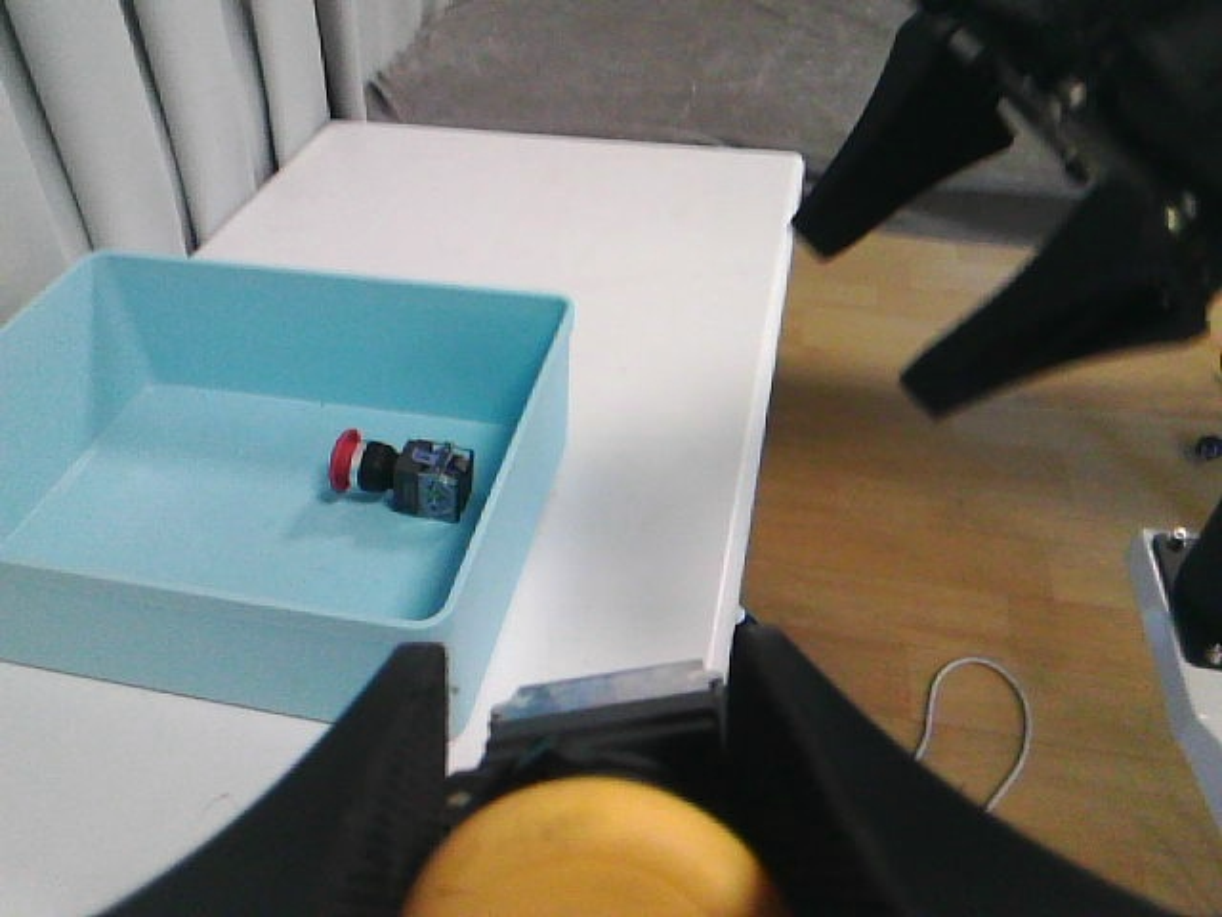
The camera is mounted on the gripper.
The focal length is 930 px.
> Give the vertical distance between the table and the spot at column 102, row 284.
around 8.0 cm
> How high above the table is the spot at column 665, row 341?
around 0.0 cm
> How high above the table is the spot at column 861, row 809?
around 33.3 cm
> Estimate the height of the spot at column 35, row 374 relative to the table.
around 6.6 cm
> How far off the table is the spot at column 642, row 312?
around 0.0 cm
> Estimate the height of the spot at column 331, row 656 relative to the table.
around 6.2 cm
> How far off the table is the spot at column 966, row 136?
around 27.2 cm
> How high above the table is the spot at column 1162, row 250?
around 28.2 cm
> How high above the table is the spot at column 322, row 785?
around 33.2 cm
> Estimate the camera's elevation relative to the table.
around 40.8 cm
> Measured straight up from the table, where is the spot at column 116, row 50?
around 16.7 cm
